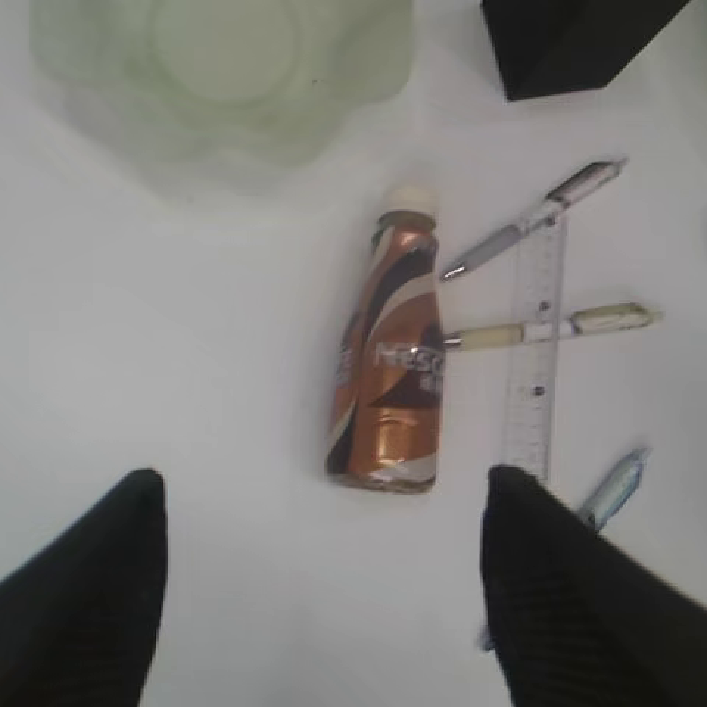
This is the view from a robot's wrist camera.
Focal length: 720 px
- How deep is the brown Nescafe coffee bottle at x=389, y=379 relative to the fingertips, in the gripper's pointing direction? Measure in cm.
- 22 cm from the fingertips.
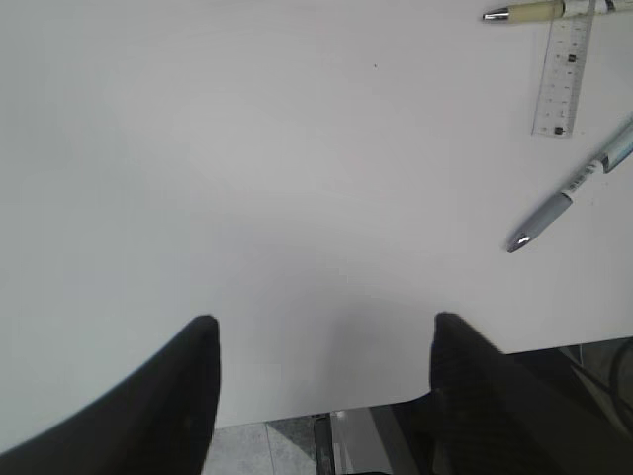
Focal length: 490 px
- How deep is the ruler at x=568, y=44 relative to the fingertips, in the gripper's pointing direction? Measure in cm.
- 27 cm from the fingertips.
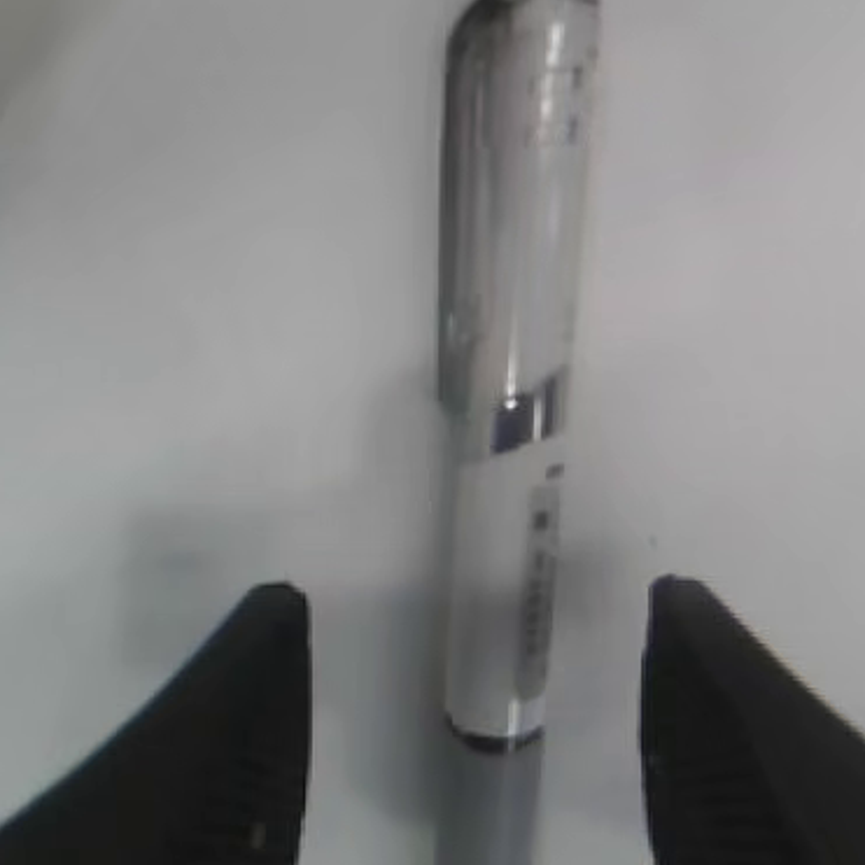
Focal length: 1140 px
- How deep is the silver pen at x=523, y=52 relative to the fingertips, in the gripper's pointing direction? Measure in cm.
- 2 cm from the fingertips.
